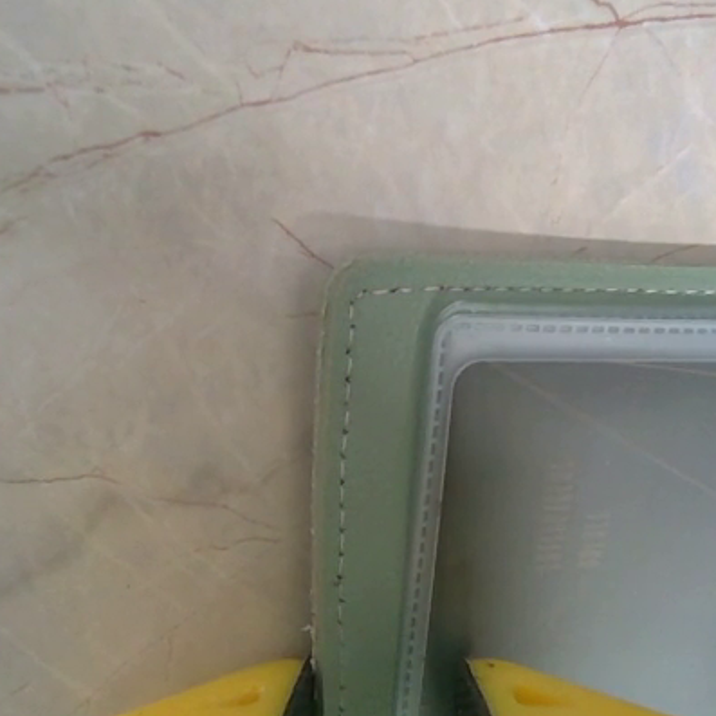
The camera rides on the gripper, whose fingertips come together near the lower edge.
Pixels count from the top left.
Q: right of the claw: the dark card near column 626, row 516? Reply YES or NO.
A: YES.
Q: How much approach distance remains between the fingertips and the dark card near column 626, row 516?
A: About 1.3 centimeters.
